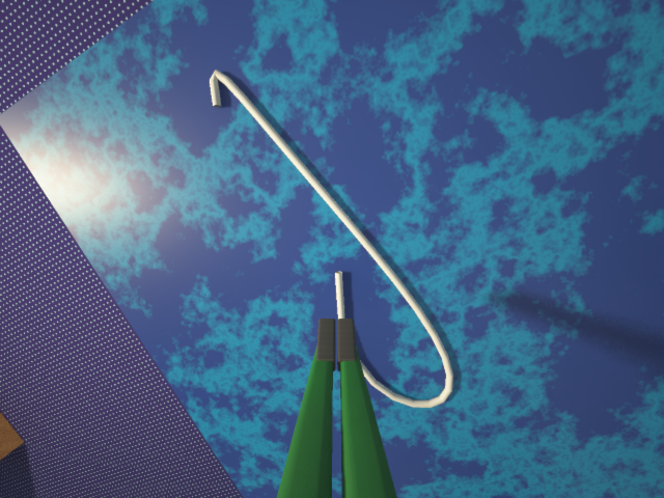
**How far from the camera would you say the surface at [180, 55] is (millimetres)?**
Estimated at 174 millimetres.

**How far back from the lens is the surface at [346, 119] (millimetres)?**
Approximately 173 millimetres.

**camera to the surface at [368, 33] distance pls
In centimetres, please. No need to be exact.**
It's about 16 centimetres away.

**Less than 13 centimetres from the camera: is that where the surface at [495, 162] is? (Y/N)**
N.

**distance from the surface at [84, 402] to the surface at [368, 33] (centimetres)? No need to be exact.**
Just about 206 centimetres.

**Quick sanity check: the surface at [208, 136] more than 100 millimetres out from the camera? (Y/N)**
Y.

